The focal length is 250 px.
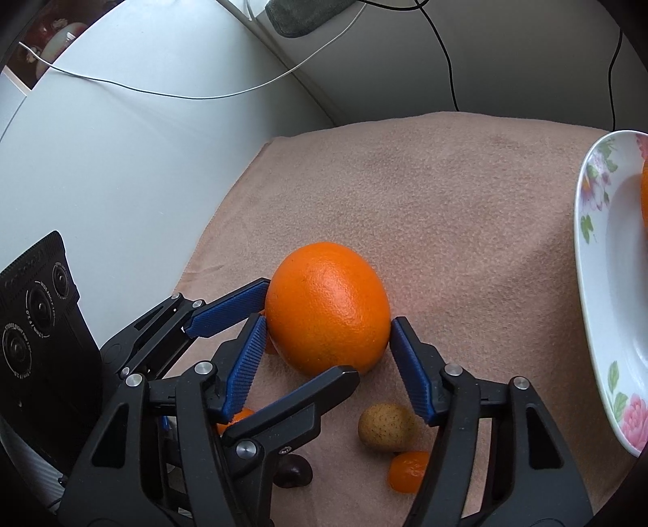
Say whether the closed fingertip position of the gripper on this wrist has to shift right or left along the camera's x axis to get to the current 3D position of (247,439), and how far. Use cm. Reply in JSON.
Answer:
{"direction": "left", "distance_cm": 2.6}

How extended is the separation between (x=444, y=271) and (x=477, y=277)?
2.0 centimetres

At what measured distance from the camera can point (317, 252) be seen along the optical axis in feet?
0.40

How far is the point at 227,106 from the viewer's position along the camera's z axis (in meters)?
0.31

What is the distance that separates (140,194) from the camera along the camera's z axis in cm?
25.3

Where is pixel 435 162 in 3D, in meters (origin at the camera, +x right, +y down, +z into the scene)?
(0.083, -0.070, 0.165)

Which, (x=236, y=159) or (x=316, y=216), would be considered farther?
(x=236, y=159)

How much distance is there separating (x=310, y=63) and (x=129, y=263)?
41.7 centimetres

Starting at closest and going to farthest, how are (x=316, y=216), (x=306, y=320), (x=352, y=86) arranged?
1. (x=306, y=320)
2. (x=316, y=216)
3. (x=352, y=86)

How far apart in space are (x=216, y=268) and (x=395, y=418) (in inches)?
10.15

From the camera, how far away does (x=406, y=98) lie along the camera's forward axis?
31.5cm

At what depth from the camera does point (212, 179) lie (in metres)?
0.33

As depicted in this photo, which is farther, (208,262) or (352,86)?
(352,86)

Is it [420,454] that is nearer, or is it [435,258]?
[420,454]

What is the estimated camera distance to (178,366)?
0.24 meters

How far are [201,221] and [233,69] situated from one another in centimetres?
25.2

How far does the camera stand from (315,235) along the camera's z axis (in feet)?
0.68

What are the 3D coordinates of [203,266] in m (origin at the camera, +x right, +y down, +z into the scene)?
(-0.162, 0.014, 0.304)

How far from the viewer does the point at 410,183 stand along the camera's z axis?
17.0 centimetres

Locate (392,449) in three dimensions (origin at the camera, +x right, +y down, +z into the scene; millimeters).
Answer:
(31, 89, 86)

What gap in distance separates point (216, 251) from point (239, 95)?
0.25 m

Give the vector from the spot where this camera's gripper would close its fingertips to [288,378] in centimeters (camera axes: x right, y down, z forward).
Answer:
(-2.7, 4.9, 2.9)

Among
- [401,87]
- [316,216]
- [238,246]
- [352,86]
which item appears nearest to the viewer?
[316,216]

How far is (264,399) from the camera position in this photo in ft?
0.52

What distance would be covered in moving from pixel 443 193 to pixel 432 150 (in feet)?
0.15

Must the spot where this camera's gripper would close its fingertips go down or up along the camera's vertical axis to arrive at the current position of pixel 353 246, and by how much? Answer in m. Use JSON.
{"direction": "up", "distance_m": 0.043}

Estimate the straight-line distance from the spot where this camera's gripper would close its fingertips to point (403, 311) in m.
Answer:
0.04
